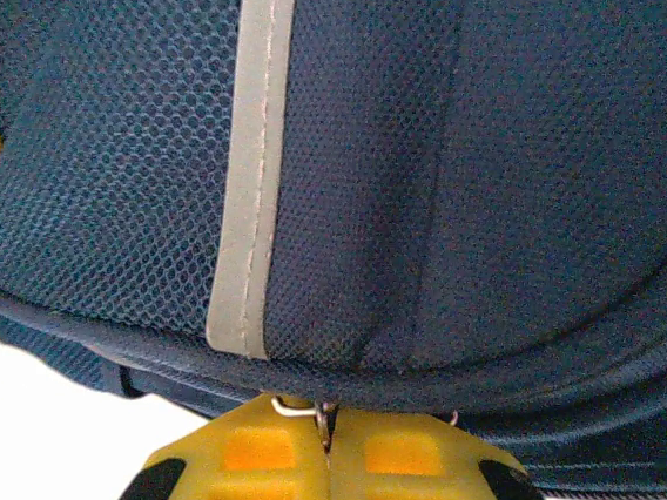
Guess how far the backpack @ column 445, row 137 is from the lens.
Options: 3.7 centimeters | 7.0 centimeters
7.0 centimeters
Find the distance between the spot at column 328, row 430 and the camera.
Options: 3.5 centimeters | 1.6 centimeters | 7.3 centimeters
7.3 centimeters
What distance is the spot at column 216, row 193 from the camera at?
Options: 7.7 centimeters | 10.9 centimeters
7.7 centimeters
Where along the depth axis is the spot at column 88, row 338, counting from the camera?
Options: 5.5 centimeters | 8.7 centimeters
8.7 centimeters
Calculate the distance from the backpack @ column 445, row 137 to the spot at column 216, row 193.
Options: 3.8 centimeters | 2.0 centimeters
3.8 centimeters
